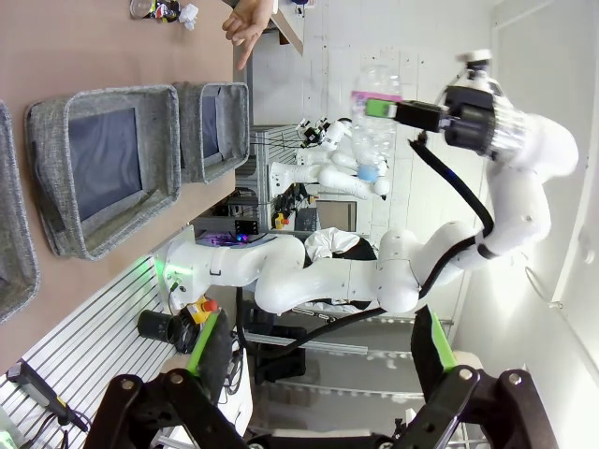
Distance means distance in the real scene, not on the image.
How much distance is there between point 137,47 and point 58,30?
0.653ft

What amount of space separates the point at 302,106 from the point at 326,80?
34.9 cm

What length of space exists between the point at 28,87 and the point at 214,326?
43.3cm

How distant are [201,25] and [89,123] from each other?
18.25 inches

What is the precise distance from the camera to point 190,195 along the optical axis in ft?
2.648

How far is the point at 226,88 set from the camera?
2.853ft

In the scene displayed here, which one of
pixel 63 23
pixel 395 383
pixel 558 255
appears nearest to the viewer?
pixel 63 23

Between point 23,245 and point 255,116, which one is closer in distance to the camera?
point 23,245

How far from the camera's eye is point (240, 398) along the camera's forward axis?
133.8cm

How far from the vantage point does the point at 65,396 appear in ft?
1.757

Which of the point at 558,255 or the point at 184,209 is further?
the point at 558,255

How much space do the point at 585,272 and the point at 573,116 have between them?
0.963 meters

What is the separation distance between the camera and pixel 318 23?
2935mm

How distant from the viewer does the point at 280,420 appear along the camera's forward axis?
288.2 centimetres

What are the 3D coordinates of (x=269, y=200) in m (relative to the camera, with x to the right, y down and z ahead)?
(-0.195, -0.174, 2.028)

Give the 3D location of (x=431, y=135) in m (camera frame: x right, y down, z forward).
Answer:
(1.268, -0.920, 3.061)

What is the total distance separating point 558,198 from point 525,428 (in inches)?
93.87

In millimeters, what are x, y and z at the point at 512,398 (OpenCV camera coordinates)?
(63, 50, 78)

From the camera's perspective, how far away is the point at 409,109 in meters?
0.402

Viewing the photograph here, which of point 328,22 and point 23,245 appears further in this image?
point 328,22

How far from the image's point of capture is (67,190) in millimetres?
334

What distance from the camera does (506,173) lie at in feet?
1.480

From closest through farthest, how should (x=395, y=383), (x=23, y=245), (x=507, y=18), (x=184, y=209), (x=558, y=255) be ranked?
(x=23, y=245)
(x=184, y=209)
(x=558, y=255)
(x=507, y=18)
(x=395, y=383)
